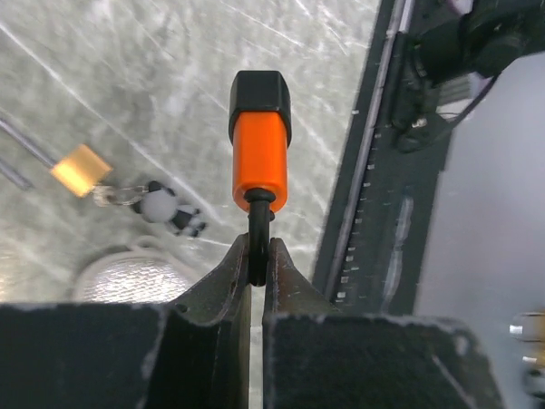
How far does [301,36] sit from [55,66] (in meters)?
0.219

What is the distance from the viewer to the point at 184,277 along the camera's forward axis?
28.0 cm

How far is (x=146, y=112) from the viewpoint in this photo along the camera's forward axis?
27.9cm

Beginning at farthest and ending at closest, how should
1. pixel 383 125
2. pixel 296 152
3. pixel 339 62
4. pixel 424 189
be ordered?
pixel 424 189 → pixel 383 125 → pixel 339 62 → pixel 296 152

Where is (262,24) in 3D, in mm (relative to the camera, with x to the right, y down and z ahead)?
(-9, -168, 329)

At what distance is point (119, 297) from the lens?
0.254 metres

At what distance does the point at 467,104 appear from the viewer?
462 mm

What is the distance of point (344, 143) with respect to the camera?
376 mm

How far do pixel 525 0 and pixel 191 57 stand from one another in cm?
29.0

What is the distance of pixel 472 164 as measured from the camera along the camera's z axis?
48.1cm

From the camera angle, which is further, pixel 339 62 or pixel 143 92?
pixel 339 62

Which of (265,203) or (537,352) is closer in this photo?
(265,203)

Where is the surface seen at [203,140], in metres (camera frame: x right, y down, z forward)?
(-0.058, -0.055, 0.301)

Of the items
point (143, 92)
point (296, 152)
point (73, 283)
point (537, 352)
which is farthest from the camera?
point (537, 352)

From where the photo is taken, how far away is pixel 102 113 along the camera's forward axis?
0.865 feet

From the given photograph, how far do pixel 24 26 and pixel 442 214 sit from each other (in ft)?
1.499

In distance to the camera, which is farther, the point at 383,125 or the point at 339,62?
the point at 383,125

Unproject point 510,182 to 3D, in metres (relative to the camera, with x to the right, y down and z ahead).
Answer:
(0.363, -0.033, 0.530)

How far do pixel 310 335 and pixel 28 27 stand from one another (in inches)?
11.85

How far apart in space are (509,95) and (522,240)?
226 mm

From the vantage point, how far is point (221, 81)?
0.309 meters

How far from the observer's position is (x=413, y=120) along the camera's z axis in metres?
0.413

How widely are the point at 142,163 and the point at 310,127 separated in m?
0.165
